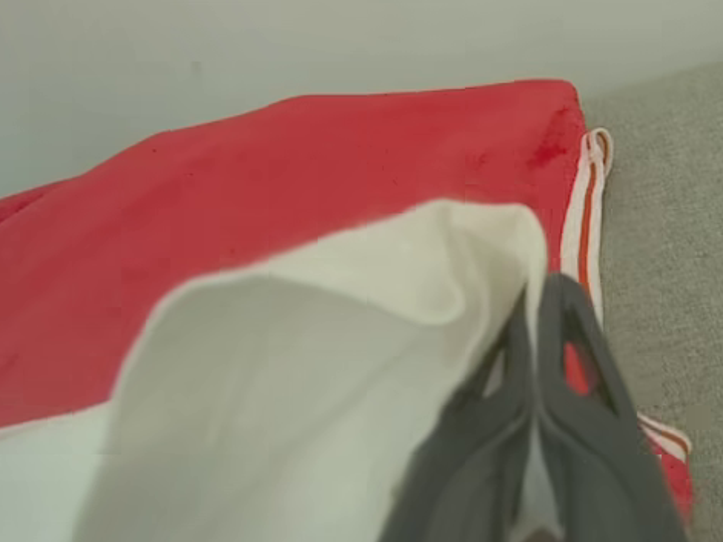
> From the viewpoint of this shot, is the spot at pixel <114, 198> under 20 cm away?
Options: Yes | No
No
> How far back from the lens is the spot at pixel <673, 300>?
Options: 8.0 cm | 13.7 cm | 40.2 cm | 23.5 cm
23.5 cm
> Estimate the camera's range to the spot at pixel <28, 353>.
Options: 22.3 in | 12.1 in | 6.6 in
12.1 in
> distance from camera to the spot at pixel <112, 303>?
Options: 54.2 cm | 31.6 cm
31.6 cm
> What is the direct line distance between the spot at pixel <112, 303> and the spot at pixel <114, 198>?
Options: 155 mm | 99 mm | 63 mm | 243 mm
63 mm
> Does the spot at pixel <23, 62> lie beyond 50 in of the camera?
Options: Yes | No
No
